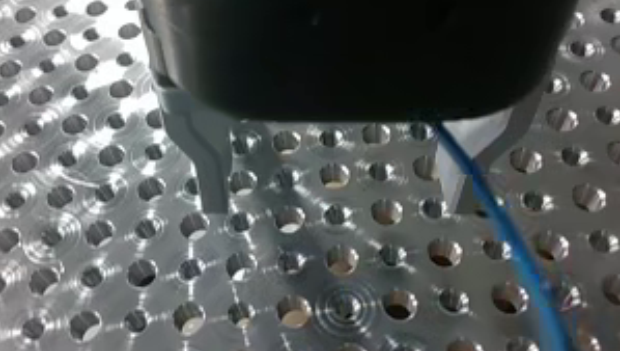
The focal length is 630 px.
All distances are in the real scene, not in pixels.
[INFO] spatial distance the point at [7, 256] to the point at [502, 231]: 0.143 metres
[INFO] spatial distance the point at [386, 291] to the point at [548, 94]: 0.086 metres
[INFO] spatial distance the point at [38, 219] to the point at [401, 322]: 0.112 metres
[INFO] the point at [310, 217] depth value: 0.185 metres
[INFO] the point at [7, 256] distance from viewpoint: 0.184 metres
